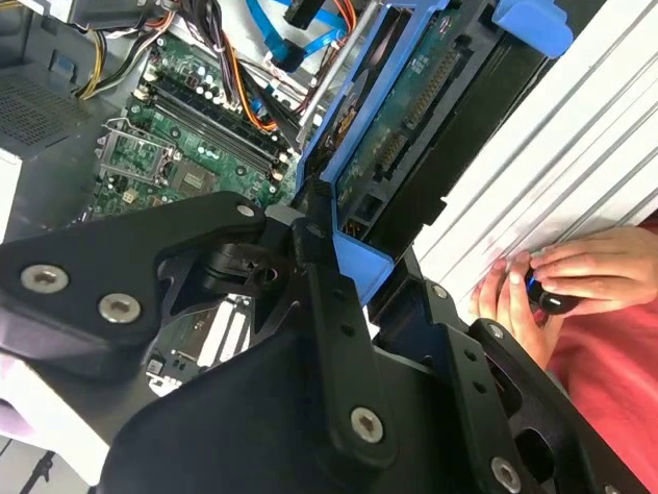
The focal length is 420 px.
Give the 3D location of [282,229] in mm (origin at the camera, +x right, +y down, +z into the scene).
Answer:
(-13, -5, 117)

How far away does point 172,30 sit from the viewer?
0.38 metres

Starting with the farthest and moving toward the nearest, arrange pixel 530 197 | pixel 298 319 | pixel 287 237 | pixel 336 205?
1. pixel 530 197
2. pixel 336 205
3. pixel 287 237
4. pixel 298 319

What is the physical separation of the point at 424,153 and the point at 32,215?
1.217ft

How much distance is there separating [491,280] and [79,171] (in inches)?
18.30

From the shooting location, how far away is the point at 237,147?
417 mm

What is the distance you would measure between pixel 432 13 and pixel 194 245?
0.319 ft

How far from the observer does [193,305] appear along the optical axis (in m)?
0.10

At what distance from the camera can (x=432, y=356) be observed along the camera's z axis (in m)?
0.10

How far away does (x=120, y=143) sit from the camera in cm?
42.5

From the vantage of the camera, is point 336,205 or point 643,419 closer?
point 336,205

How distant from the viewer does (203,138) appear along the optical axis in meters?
0.41

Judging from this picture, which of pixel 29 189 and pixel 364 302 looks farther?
pixel 29 189

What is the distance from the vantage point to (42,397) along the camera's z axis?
0.06 m

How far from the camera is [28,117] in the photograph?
1.076 feet

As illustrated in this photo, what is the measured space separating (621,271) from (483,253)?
13.9 cm

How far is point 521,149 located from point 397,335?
0.38m

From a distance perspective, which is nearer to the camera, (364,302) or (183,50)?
(364,302)

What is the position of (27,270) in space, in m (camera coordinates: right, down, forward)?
(-0.047, 0.004, 0.064)

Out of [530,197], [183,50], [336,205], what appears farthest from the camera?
[530,197]

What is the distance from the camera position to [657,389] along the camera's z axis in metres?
0.52

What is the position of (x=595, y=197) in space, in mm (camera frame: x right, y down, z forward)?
(296, -55, 456)

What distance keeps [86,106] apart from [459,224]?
408 millimetres
